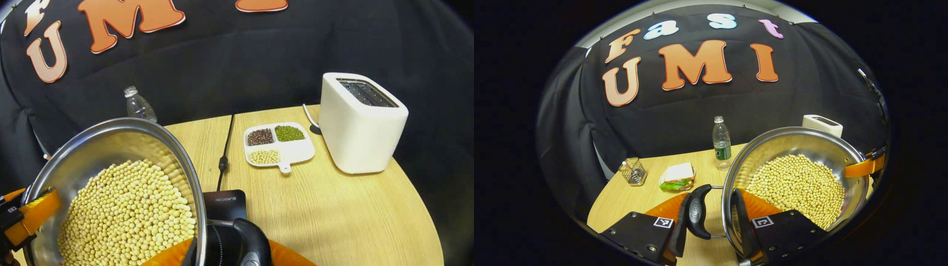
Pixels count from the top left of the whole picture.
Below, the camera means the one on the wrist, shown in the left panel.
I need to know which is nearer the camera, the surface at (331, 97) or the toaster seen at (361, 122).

toaster seen at (361, 122)

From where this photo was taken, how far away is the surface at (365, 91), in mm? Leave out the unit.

376

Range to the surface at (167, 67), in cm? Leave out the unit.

60.3

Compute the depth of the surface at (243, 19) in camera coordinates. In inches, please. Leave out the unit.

19.8

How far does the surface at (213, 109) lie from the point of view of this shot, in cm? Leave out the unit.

70.7

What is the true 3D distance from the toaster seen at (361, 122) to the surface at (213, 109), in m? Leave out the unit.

0.511

